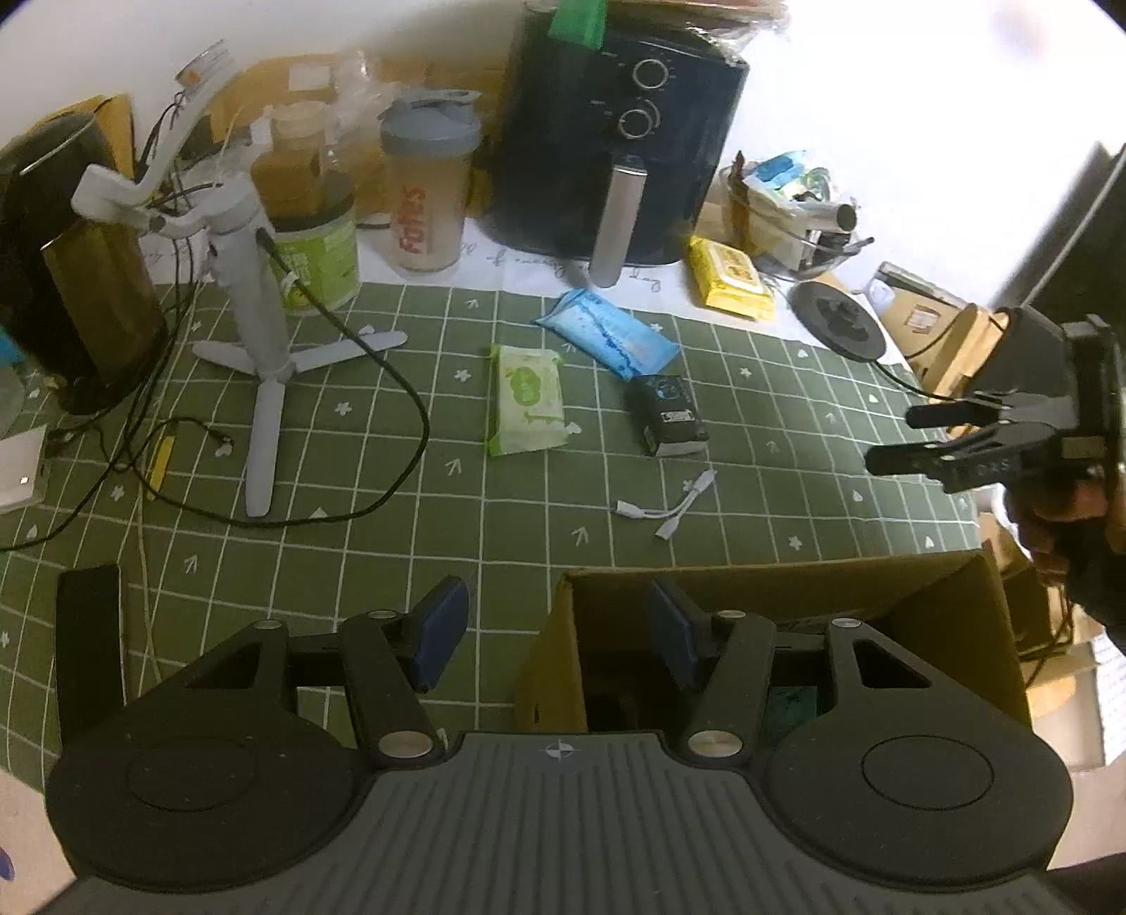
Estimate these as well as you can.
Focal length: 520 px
A card covers exactly one half of the image, left or right. Which half must it be if the part of the cardboard box at (937,606) is hidden?
Answer: right
Swinging the camera left or right would put the cardboard box at (937,606) farther from the centre of view. Which is it?
Answer: left
